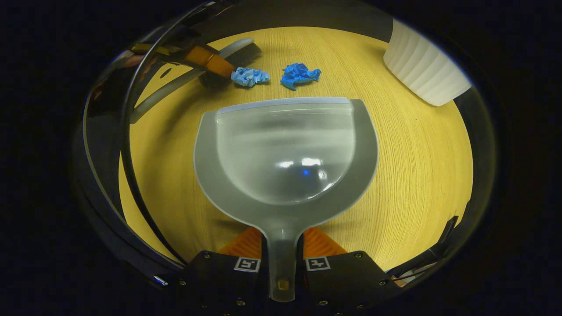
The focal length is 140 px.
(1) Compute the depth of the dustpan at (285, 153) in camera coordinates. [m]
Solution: ~0.144 meters
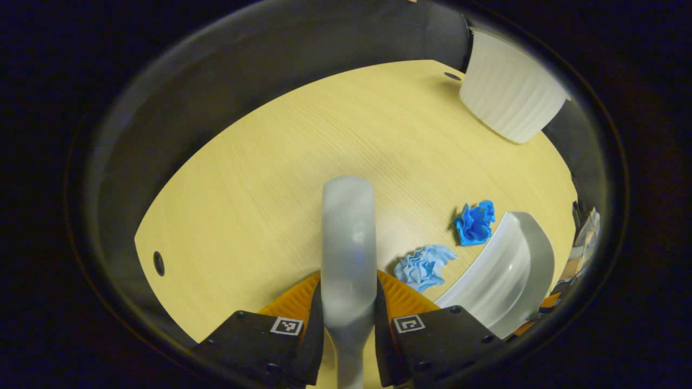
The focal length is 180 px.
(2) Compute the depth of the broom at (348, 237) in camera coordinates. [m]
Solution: ~0.114 meters
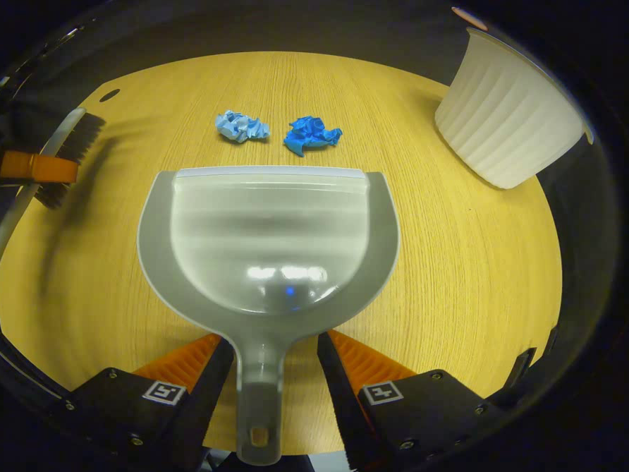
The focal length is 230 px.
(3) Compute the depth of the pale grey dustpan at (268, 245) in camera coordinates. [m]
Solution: ~0.155 meters
